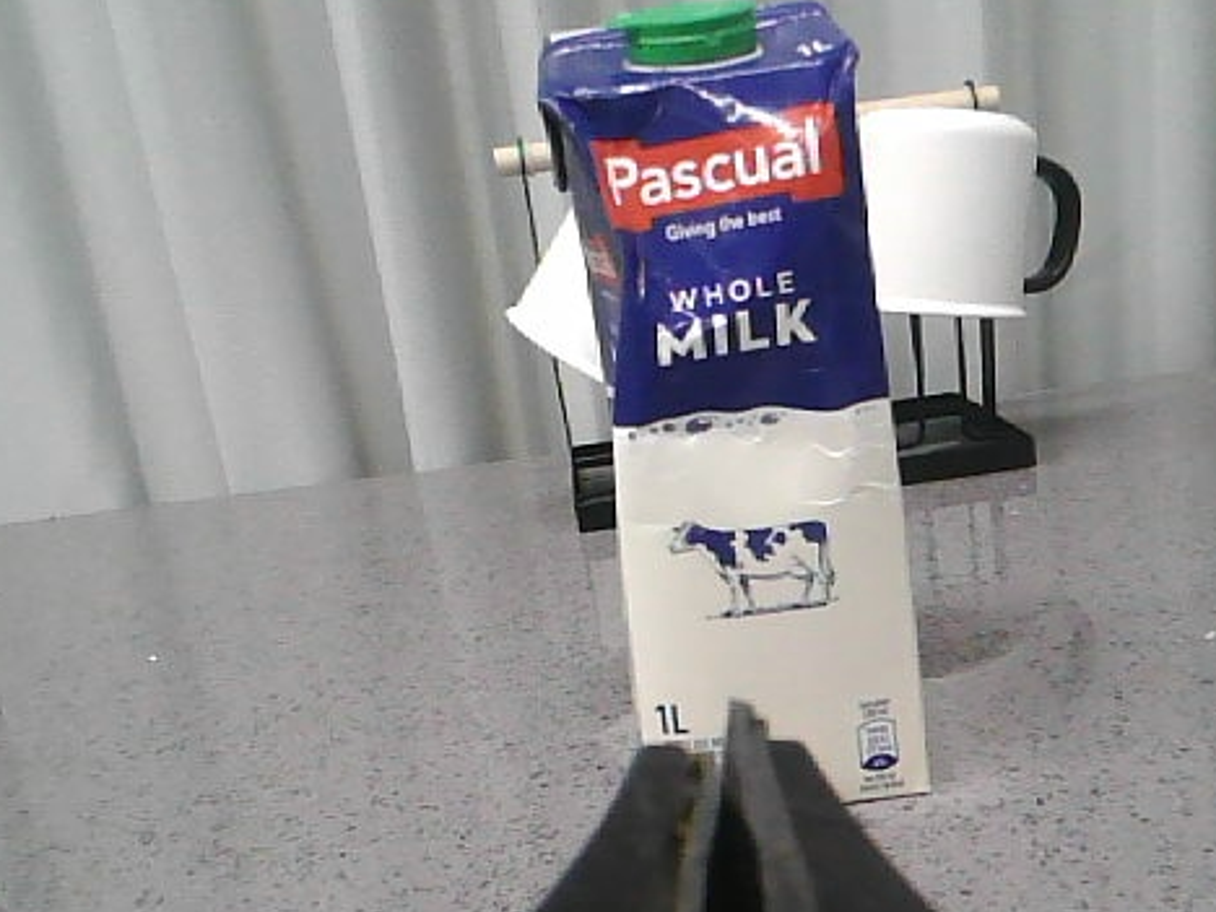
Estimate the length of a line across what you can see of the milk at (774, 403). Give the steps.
Actual size: about 6.5 cm
Endpoints: (613, 420), (887, 392)
Apparent size = sqrt((887 - 613)^2 + (420 - 392)^2) = 275 px
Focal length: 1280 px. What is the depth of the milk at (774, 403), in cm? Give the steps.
Distance from the camera = focal length * actual size / apparent size = 1280 * 6.5 / 275 = 30.3 cm
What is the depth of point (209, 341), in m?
0.75
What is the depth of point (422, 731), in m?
0.42
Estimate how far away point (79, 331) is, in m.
0.75
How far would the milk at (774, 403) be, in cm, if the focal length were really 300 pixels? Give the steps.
Distance from the camera = focal length * actual size / apparent size = 300 * 6.5 / 275 = 7.1 cm
